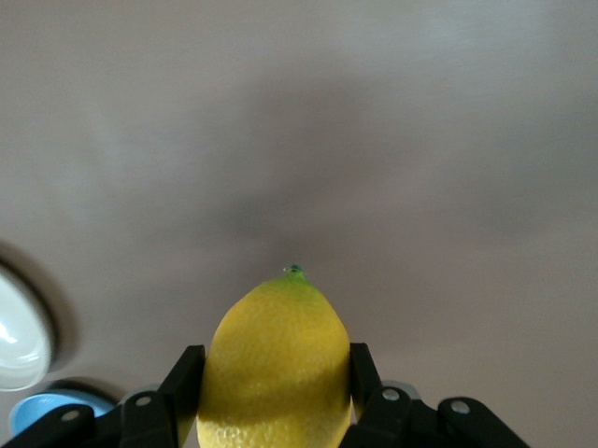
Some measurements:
- Estimate how far from the lens the spot at pixel (21, 340) is.
(1) 907 millimetres
(2) 431 millimetres
- 2
- How far is it from the spot at pixel (470, 203) over to the spot at pixel (370, 398)?
(1) 466 millimetres
(2) 216 millimetres
(3) 1006 millimetres
- 2
- please estimate depth for the spot at pixel (370, 398)
(1) 111 millimetres
(2) 167 millimetres
(3) 74 millimetres
- 1
- camera to the spot at pixel (567, 113) distance pls
(1) 246 millimetres
(2) 161 millimetres
(3) 105 millimetres
(4) 68 millimetres
- 1
- is the camera less than 300 millimetres away from the spot at pixel (383, 359)
(1) No
(2) Yes
- 1
- What is the depth value of the spot at pixel (121, 328)?
(1) 406 millimetres
(2) 251 millimetres
- 1
